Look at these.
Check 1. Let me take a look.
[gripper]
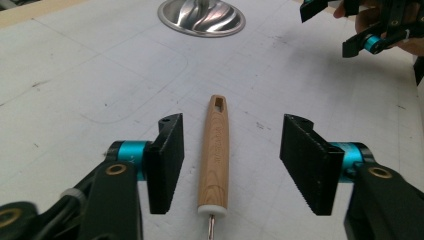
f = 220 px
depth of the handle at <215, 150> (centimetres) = 17.2
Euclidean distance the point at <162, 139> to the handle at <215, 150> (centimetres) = 9.5
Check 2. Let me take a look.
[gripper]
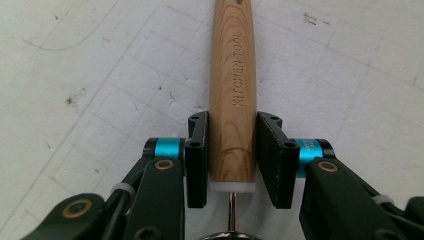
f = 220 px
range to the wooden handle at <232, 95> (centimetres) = 8.4
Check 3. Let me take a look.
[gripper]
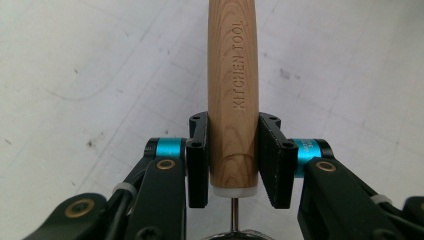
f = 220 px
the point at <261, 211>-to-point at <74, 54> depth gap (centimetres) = 3.4
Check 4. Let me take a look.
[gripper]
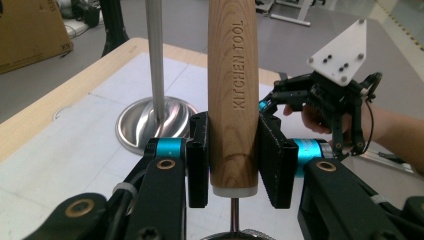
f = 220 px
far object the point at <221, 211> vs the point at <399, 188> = point at <399, 188>
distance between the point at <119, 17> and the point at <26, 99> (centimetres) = 73.6
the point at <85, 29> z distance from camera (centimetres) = 200.3
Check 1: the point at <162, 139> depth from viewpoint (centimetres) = 8.1
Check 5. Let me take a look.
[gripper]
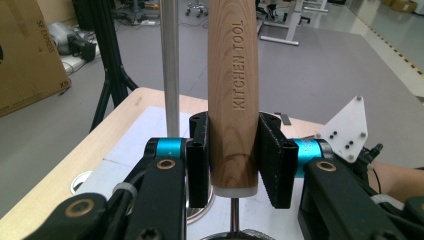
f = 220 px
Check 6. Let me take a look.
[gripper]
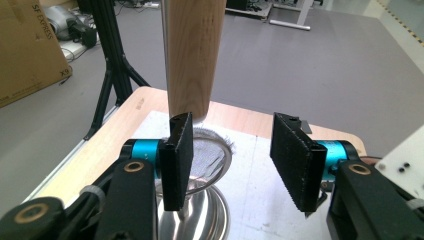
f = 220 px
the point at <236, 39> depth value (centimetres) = 232.1
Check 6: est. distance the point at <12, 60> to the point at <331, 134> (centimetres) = 177.4
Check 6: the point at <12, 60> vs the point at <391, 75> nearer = point at <12, 60>
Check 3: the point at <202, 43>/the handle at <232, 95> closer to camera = handle at <232, 95>
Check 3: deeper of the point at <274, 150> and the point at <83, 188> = point at <83, 188>
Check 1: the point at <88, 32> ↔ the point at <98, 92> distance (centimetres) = 13.0
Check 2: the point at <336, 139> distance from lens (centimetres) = 10.6
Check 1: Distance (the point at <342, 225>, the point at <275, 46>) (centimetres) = 26.5
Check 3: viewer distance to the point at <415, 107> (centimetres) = 15.1
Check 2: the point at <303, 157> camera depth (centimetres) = 6.9
